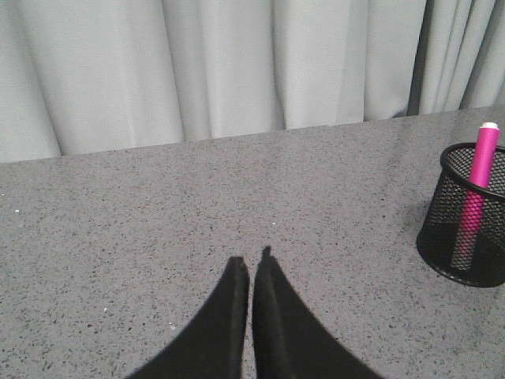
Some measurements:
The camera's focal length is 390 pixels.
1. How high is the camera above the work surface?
265 millimeters.
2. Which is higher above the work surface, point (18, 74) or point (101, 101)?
Point (18, 74).
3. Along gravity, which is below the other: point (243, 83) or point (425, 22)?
Point (243, 83).
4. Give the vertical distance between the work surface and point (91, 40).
140 millimeters.
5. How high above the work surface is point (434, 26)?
133 millimeters.
